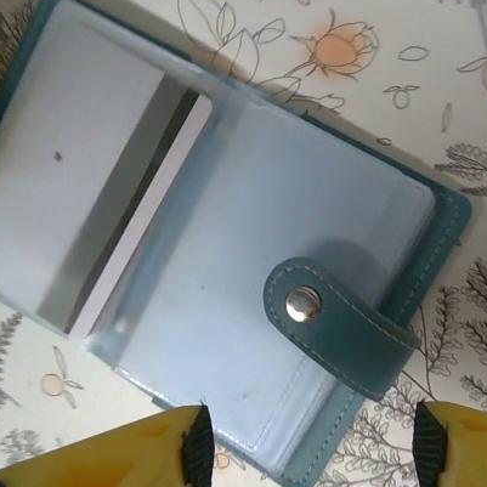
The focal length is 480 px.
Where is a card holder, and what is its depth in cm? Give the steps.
Pixel: (244, 258)
Endpoints: (125, 376), (266, 100)
Size in the image = √((266 - 125)² + (376 - 100)²) = 310 px
True size ≈ 9.6 cm
Depth = focal length × true size / size in the image = 480 × 9.6 / 310 = 14.9 cm
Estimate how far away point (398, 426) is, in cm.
14.4
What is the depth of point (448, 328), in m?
0.141
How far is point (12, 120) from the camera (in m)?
0.157
